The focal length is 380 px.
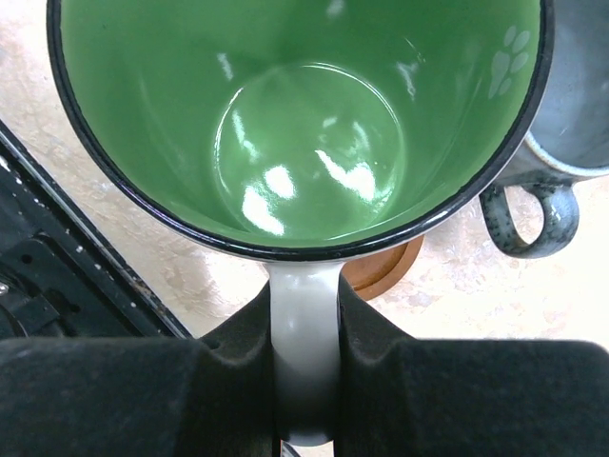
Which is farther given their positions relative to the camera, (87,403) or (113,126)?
(113,126)

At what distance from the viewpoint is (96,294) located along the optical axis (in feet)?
0.777

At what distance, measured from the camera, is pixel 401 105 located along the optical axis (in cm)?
15.5

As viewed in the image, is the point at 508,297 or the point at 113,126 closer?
the point at 113,126

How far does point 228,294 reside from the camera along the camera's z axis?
249mm

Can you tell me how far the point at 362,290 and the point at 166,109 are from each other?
168 millimetres

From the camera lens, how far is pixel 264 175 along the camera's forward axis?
0.169m

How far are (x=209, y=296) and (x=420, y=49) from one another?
0.192 metres

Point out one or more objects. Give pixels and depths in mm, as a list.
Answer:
- green cup (304, 114): 169 mm

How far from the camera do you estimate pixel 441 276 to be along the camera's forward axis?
0.260 m

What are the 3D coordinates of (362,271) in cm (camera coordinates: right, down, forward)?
(3.3, 2.5, 24.4)

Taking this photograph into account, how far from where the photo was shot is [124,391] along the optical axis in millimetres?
32

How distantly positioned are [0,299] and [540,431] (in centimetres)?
29.2

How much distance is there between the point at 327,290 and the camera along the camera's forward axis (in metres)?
0.086

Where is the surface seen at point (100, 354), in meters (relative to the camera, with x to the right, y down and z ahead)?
(-0.019, 0.011, 0.034)

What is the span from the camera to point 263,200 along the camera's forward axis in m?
0.167

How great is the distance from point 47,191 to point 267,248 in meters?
0.212

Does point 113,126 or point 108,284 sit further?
point 108,284
